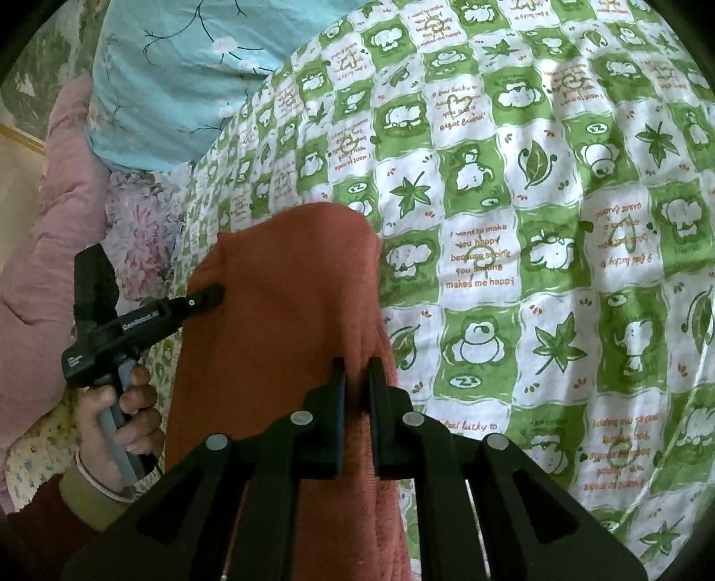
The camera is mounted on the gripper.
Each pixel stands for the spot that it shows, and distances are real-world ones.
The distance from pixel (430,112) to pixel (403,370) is 154mm.
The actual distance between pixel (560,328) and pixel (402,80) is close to 186mm.
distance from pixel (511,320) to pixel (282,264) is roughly 128mm
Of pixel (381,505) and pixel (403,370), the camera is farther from pixel (403,370).
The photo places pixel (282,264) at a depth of 159mm.
